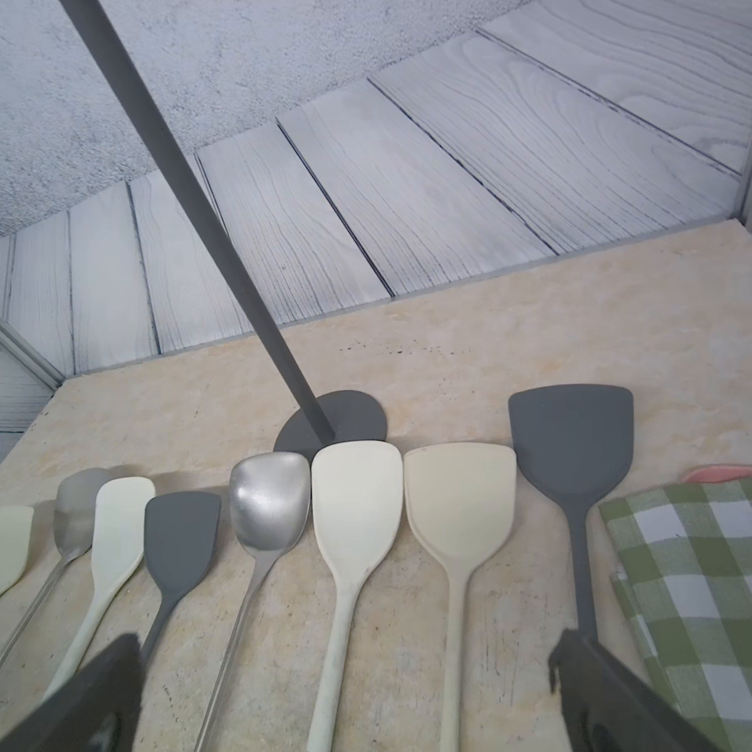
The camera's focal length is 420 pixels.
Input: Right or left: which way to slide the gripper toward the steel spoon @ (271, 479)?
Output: Left
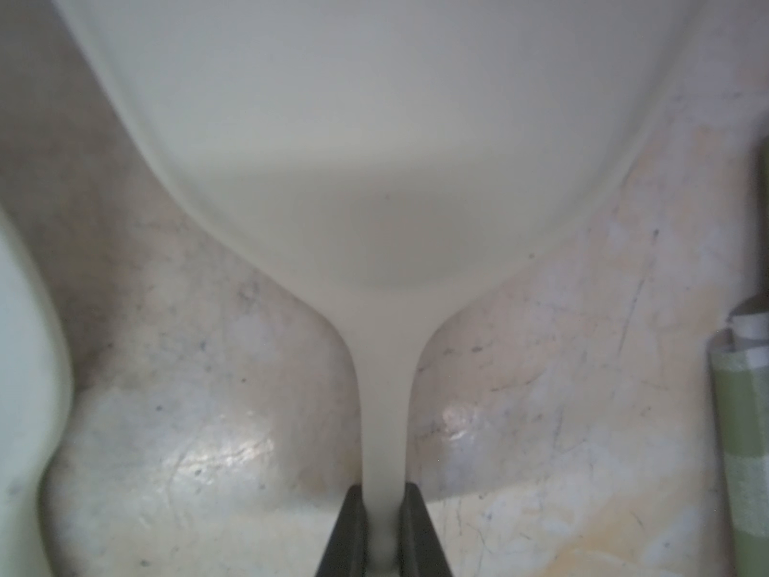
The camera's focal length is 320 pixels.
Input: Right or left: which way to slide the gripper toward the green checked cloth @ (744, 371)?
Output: Right
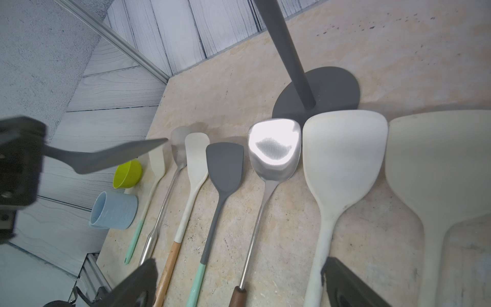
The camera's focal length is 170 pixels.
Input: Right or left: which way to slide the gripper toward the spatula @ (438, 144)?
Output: Right
